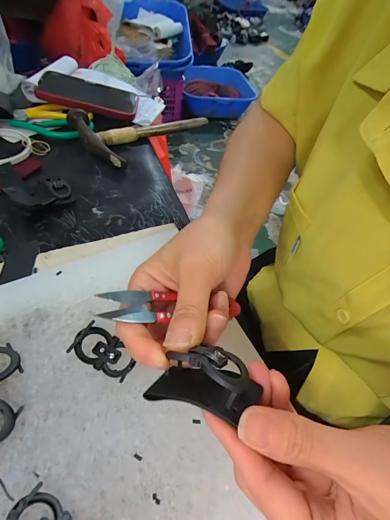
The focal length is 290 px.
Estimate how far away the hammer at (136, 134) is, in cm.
48.6
